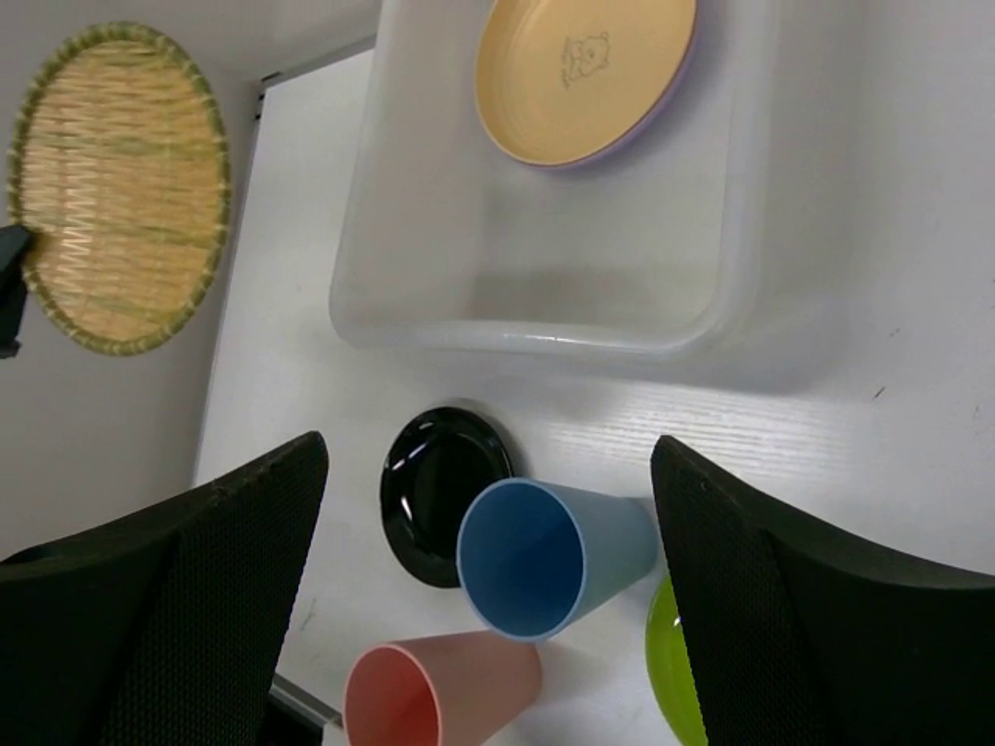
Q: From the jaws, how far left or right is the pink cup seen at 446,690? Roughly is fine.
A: Left 32 millimetres
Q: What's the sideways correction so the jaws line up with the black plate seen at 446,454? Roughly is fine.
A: Left 51 millimetres
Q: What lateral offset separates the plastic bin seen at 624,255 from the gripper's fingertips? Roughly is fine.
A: Right 90 millimetres
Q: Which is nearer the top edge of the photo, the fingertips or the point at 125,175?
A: The point at 125,175
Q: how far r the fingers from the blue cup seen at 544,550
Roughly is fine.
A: Approximately 282 millimetres
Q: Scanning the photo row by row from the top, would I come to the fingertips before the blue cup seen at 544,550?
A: Yes
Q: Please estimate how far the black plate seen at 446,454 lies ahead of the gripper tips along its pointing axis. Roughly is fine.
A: Approximately 200 millimetres
